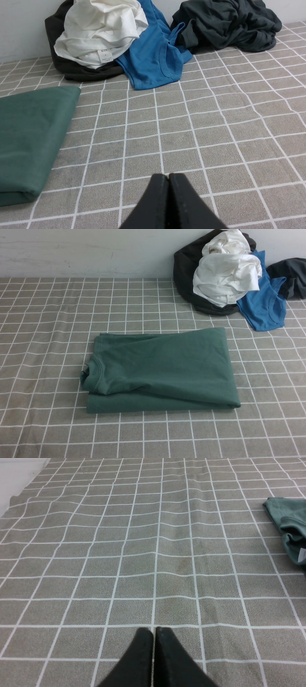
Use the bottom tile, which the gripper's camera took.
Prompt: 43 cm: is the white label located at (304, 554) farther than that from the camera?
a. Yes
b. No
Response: b

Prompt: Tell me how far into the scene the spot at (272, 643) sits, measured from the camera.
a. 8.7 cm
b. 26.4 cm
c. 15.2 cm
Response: b

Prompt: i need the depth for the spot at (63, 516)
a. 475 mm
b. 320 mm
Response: a

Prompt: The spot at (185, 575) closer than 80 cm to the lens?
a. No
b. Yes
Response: b

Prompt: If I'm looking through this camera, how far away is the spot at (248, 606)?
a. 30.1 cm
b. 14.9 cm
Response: a

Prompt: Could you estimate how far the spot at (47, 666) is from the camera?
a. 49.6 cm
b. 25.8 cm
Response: b

